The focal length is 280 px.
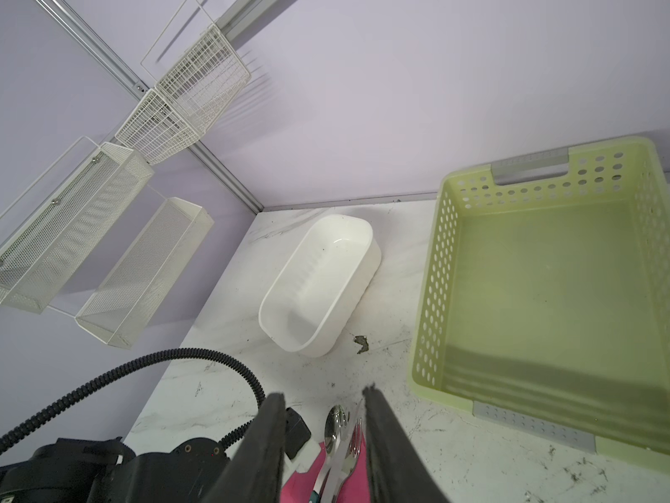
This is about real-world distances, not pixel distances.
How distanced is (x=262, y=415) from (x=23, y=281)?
0.606m

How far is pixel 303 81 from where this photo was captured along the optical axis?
0.473 metres

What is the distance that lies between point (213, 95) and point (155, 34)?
144 mm

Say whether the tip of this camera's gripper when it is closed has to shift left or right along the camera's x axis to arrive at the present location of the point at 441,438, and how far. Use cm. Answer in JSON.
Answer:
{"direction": "right", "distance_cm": 12.6}

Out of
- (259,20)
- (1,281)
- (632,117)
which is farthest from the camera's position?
(1,281)

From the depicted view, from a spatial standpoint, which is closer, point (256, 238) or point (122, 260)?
point (122, 260)

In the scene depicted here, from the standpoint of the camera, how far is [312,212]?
2.388 feet

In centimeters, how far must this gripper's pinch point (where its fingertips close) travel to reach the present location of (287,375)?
43.7

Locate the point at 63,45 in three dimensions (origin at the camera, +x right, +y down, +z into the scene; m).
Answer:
(-0.579, -0.411, 0.557)

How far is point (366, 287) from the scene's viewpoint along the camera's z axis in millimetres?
501

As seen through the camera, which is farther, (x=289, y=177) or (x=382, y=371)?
(x=289, y=177)

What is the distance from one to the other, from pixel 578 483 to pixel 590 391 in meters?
0.077

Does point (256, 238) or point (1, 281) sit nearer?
point (1, 281)

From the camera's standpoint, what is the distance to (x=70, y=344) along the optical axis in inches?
23.41

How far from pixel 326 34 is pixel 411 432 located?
1.661 feet

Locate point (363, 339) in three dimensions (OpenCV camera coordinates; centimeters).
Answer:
(4.4, 13.0, 45.3)

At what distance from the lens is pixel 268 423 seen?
0.252 feet

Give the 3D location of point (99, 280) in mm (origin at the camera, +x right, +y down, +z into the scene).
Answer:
(-545, 63, 626)

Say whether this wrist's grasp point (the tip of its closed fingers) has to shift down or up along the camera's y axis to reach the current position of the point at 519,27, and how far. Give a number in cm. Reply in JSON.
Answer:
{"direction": "up", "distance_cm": 27.5}

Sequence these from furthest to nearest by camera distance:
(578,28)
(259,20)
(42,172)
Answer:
(42,172) → (259,20) → (578,28)

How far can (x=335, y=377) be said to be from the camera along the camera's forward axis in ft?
1.461

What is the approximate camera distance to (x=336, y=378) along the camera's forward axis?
44.3 cm

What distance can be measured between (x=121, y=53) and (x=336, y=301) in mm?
708

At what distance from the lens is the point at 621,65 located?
0.307 m

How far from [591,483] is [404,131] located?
0.448 m

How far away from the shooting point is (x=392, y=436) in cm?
7.3

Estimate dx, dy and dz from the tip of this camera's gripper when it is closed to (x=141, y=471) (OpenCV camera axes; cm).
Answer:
(-11.5, 8.1, 7.8)
